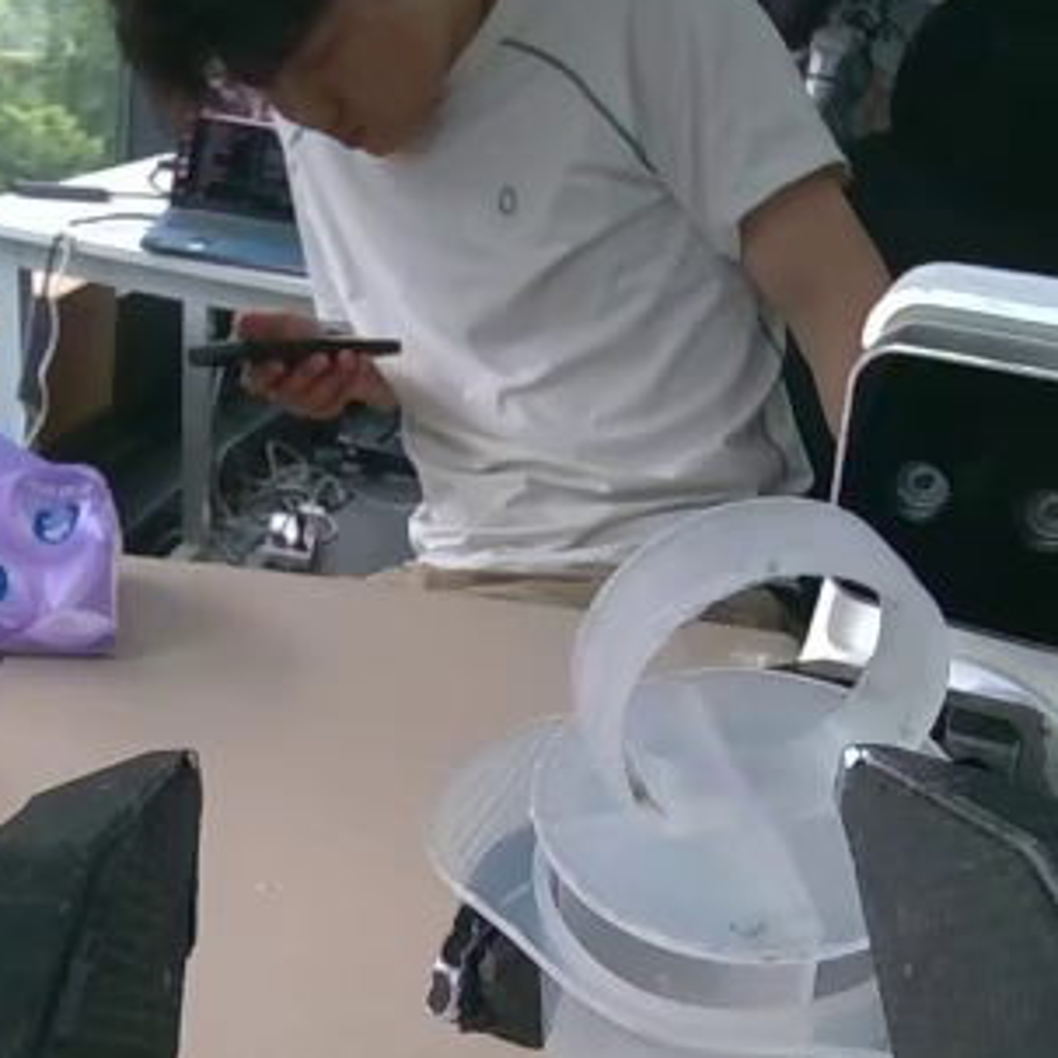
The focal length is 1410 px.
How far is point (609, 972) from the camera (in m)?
0.118
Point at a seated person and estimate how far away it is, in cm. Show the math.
Position in the image: (570, 225)
Opposite edges: (304, 250), (795, 69)
Size in the image = sqrt((795 - 304)^2 + (250 - 69)^2) = 523 px
Actual size: about 37.1 cm
Distance = focal length * actual size / size in the image = 1410 * 37.1 / 523 = 100.0 cm
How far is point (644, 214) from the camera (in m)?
0.948
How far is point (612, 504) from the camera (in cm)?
104.9
